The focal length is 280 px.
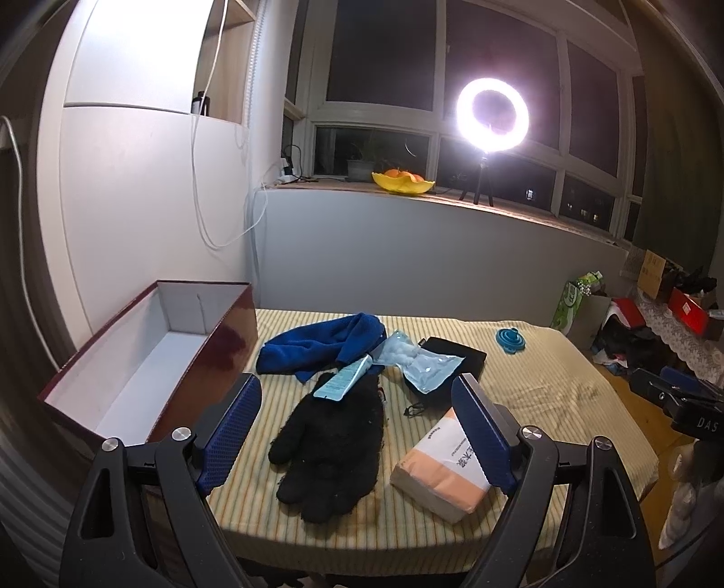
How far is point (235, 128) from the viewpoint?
56.0 cm

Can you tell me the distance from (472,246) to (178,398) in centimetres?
82.5

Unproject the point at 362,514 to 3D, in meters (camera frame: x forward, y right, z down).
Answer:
(0.198, 0.005, 0.193)

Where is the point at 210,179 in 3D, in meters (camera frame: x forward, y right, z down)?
(0.512, -0.322, -0.268)

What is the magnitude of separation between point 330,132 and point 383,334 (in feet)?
4.268

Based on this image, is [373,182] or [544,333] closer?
[544,333]

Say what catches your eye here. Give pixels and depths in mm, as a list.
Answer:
- black glove (333, 443): 249 mm
- open dark-red box (136, 362): 321 mm
- orange tissue pack (446, 471): 200 mm
- striped table (552, 398): 323 mm
- blue cloth (317, 346): 370 mm
- light-blue tube (344, 385): 308 mm

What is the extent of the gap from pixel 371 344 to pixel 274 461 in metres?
0.199

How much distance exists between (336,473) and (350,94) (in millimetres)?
1560

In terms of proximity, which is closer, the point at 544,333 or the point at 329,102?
the point at 544,333

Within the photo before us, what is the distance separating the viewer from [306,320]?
0.491m

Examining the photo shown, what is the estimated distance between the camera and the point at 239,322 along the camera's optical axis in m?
0.347

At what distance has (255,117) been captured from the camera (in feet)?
2.122

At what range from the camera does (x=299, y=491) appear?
0.201 m

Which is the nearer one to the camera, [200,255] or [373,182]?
[200,255]

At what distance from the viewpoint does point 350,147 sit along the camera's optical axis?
1.310 metres

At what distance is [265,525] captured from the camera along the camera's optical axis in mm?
178

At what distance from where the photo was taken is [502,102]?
66.8 cm
